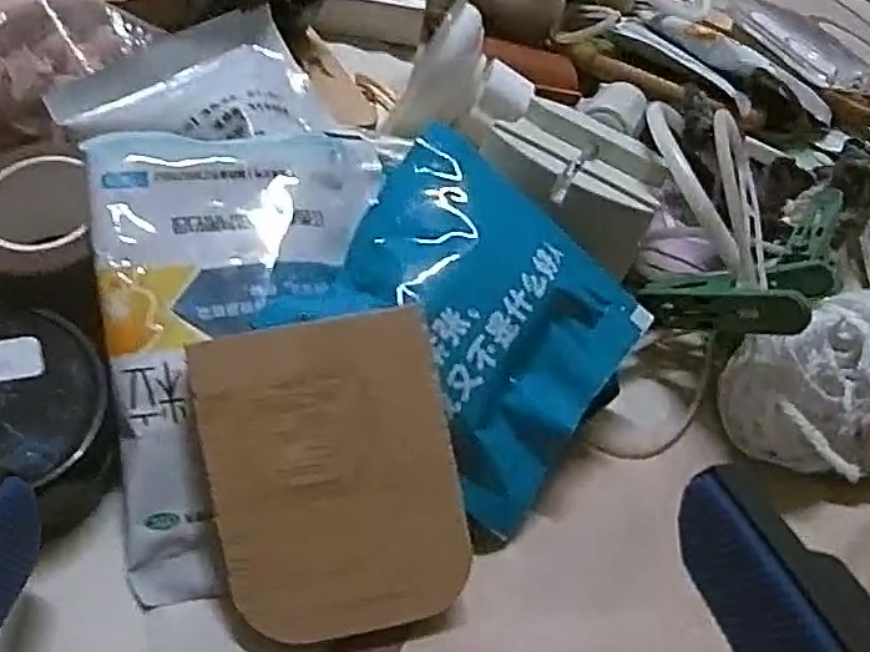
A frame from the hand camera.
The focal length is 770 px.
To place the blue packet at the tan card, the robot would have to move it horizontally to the left in the image.
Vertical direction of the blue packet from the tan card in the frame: up
